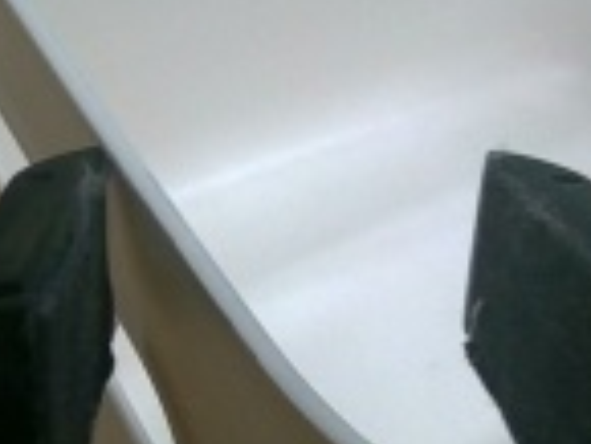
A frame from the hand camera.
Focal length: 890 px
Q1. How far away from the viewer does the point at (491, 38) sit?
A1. 324 millimetres.

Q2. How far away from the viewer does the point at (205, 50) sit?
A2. 264 millimetres.

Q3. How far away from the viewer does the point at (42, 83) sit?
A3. 124 millimetres.

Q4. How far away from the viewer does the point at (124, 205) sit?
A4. 102 millimetres.

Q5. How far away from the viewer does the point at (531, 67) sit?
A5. 333 millimetres.

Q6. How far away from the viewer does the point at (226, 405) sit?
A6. 96 millimetres.

